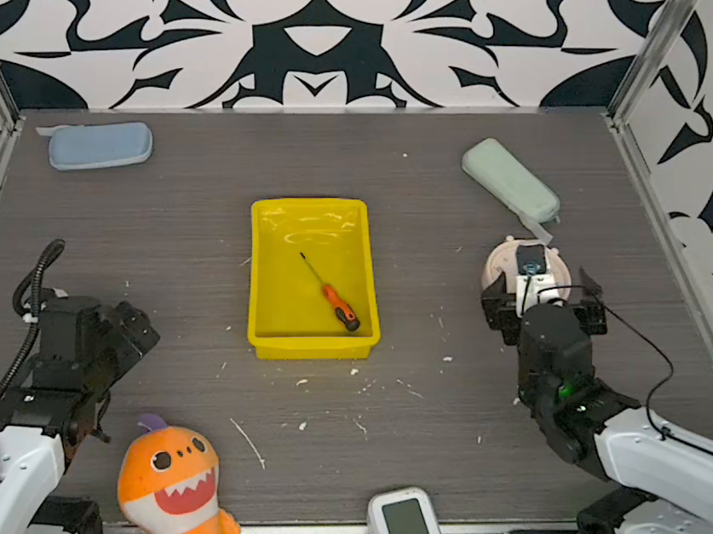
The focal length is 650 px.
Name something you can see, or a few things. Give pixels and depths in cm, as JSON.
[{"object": "orange shark plush toy", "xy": [168, 477], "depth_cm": 74.1}]
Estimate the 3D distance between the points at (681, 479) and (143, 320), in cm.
57.9
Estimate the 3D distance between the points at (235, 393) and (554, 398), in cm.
42.4
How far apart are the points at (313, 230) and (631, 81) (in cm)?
67.0
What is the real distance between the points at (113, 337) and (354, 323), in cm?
34.7
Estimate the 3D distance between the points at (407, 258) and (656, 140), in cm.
54.3
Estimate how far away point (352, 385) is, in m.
0.900
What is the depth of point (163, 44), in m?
1.166
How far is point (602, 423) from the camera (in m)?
0.627
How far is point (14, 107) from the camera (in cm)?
127.0
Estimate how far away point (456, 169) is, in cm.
114.8
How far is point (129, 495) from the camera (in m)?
0.736
